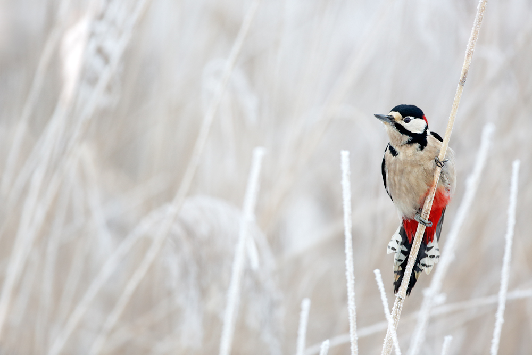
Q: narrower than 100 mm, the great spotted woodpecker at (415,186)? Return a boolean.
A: true
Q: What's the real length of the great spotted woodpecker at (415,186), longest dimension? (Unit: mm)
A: 210 mm
